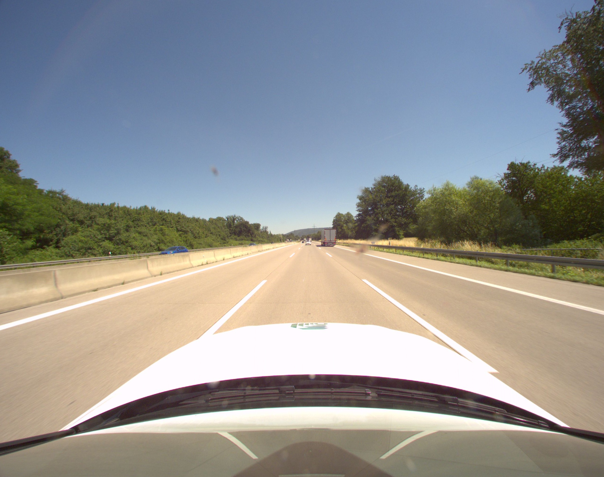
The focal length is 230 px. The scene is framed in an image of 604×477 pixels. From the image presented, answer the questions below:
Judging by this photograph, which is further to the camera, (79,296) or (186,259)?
(186,259)

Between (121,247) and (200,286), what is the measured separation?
126 feet

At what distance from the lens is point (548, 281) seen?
300 inches

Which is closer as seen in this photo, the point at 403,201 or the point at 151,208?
the point at 403,201

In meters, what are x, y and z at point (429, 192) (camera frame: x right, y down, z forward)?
(15.87, -5.64, 29.18)

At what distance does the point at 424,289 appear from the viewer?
264 inches

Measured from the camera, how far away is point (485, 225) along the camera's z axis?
91.7 feet

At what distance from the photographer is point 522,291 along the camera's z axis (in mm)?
6299

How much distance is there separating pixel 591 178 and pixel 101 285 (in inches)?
2006

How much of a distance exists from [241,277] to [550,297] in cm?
953

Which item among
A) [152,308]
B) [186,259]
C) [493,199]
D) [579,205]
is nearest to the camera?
[152,308]

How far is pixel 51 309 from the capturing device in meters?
5.28

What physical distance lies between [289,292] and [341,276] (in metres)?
3.36

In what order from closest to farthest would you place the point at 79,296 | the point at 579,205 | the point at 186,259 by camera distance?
1. the point at 79,296
2. the point at 186,259
3. the point at 579,205

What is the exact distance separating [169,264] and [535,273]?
1613 cm

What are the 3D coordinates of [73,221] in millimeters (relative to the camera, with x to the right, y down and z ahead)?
(-38758, -2575, 37664)

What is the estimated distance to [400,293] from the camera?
613 centimetres

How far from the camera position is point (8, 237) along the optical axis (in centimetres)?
2303

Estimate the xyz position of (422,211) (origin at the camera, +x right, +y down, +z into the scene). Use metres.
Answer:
(21.37, -4.72, 41.60)

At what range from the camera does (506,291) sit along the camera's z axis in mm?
6366

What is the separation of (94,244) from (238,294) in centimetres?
3778

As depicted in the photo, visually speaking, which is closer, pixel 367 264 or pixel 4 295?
pixel 4 295

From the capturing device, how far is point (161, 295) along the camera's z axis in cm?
632
